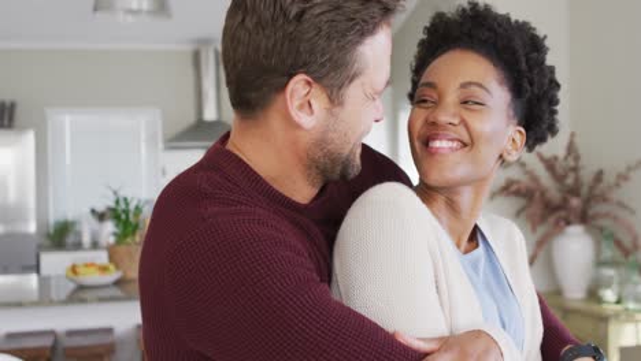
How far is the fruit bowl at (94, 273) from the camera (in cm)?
453.5
